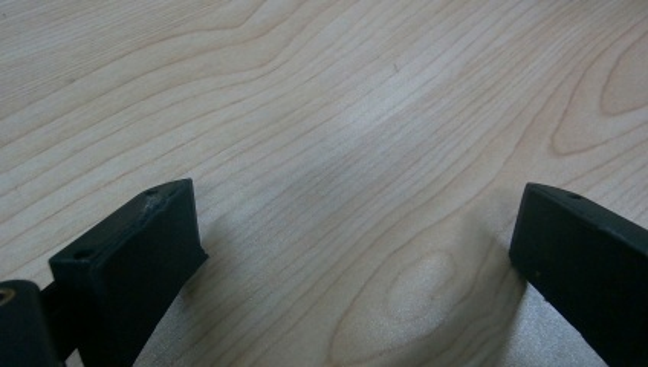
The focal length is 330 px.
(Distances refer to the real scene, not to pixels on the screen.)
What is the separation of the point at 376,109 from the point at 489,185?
46mm

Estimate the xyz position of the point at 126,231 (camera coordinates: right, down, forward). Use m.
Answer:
(-0.038, 0.009, 0.063)

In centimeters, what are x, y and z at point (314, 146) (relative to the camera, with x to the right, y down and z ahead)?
(-0.3, -1.3, 11.2)

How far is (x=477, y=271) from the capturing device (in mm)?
95

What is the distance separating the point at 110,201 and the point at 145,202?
4.1 centimetres

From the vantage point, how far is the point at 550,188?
0.078 metres

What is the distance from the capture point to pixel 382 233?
0.327ft

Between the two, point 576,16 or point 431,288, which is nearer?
point 431,288

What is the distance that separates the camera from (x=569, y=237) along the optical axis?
6.9 centimetres

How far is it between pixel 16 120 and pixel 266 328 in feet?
0.379

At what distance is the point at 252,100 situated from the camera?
121mm

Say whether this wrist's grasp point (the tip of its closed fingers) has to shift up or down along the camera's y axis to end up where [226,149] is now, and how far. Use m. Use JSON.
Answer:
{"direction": "up", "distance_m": 0.019}

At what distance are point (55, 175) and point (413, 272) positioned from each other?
0.386 feet

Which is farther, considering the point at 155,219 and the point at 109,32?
the point at 109,32

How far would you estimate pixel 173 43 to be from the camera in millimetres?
133

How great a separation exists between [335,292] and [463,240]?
0.041 meters

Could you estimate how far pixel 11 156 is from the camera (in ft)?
0.363

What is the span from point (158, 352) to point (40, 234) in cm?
5.3

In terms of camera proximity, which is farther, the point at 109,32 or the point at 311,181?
the point at 109,32

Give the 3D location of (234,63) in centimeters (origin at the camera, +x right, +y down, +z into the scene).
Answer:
(-3.5, -4.7, 12.8)

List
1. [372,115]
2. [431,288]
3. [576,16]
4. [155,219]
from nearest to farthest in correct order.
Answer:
1. [155,219]
2. [431,288]
3. [372,115]
4. [576,16]

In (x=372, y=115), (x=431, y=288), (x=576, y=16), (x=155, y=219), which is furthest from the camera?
(x=576, y=16)

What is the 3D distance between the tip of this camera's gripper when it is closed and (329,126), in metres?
0.029

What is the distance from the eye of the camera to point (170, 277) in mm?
75

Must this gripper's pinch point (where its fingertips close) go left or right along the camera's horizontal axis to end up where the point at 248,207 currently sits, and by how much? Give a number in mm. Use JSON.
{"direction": "left", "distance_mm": 33}

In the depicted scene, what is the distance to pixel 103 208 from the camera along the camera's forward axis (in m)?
0.103

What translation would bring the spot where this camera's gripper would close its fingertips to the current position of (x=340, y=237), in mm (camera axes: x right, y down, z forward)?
(-5, 9, -14)
